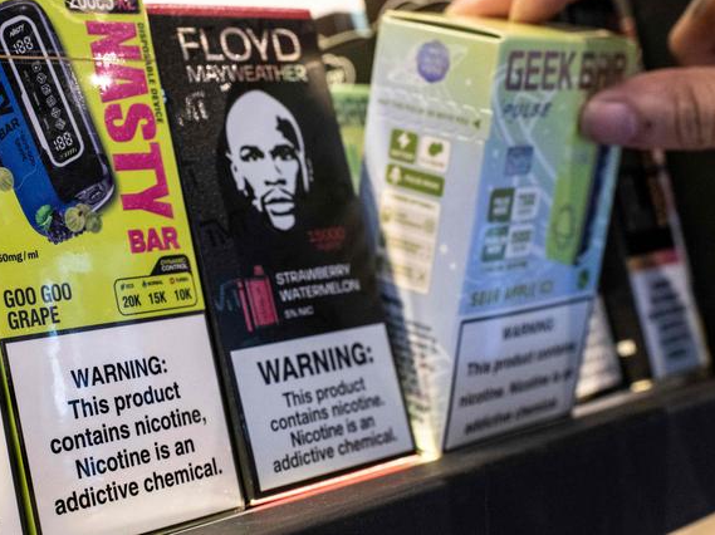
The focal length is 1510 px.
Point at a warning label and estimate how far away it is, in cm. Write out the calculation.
Pixel: (321, 405)
Edge pixels: (245, 421), (397, 387)
Size in the image = sqrt((397 - 245)^2 + (421 - 387)^2) = 156 px
True size: about 3.6 cm
Distance from the camera = focal length * true size / size in the image = 1510 * 3.6 / 156 = 34.8 cm
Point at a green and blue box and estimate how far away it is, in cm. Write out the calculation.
Pixel: (486, 212)
Edge pixels: (479, 438), (490, 20)
Size in the image = sqrt((490 - 479)^2 + (438 - 20)^2) = 418 px
True size: about 10.8 cm
Distance from the camera = focal length * true size / size in the image = 1510 * 10.8 / 418 = 39.0 cm
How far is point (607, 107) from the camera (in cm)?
40.3
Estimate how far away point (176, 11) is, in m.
0.36
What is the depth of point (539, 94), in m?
0.39
